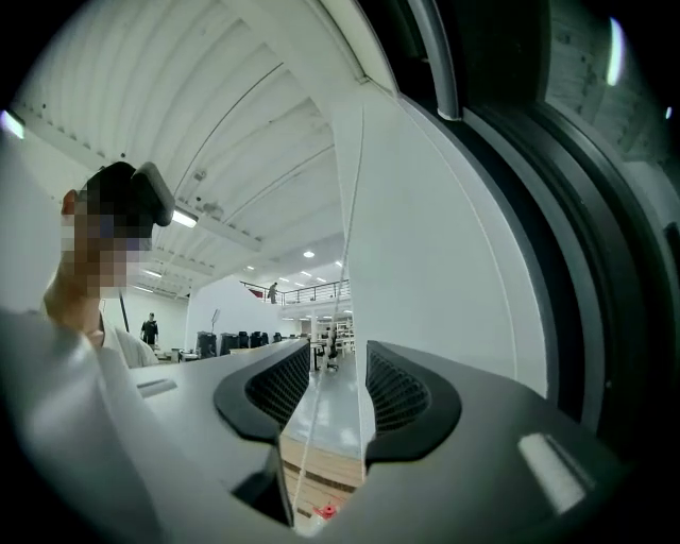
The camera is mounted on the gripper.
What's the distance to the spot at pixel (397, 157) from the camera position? 23.6 cm
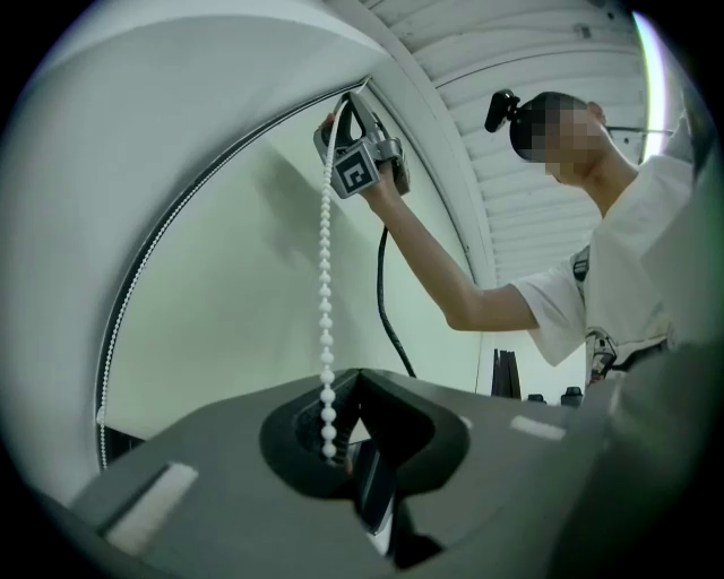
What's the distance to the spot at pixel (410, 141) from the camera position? 84.3 cm
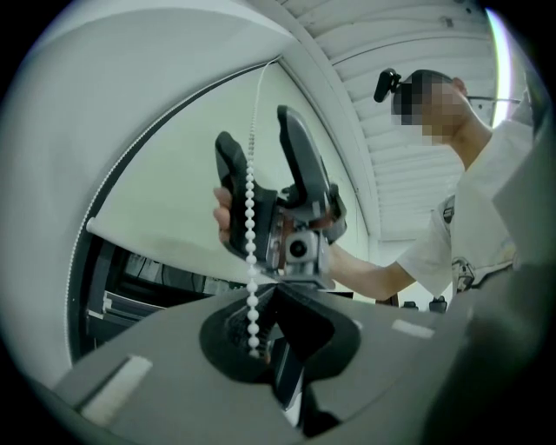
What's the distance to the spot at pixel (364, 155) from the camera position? 120.2 cm
